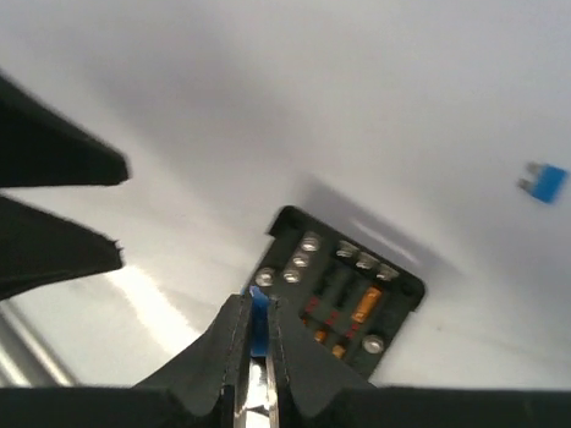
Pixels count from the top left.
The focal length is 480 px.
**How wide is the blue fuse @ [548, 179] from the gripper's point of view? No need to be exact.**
~17 mm

